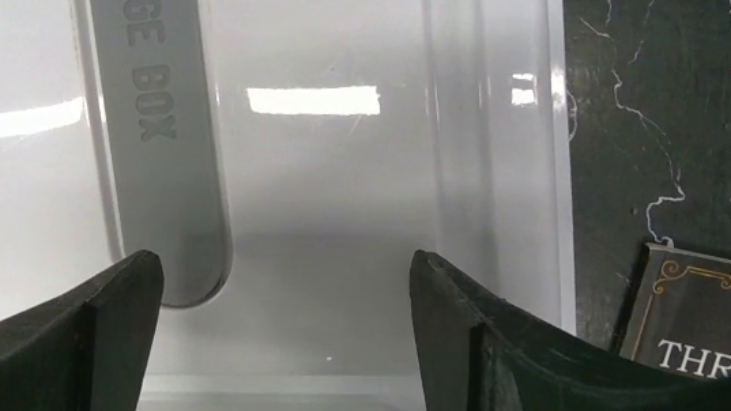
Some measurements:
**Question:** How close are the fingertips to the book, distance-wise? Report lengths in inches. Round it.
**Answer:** Approx. 9 in.

